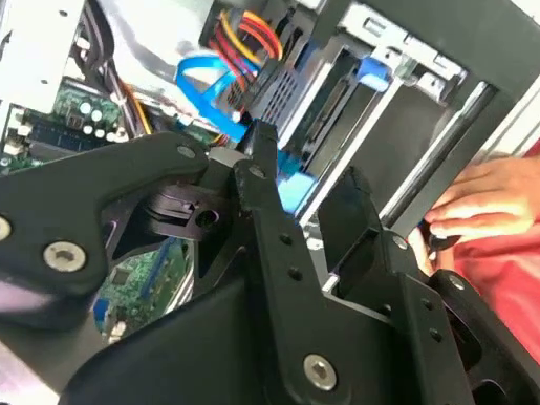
the spot at pixel (298, 103)–the spot at pixel (150, 61) distance (centimeters): 16.5
the spot at pixel (477, 357)/the spot at pixel (112, 319) farther from lens: spot at pixel (112, 319)
range to the spot at pixel (150, 61) (centimeters): 33.6
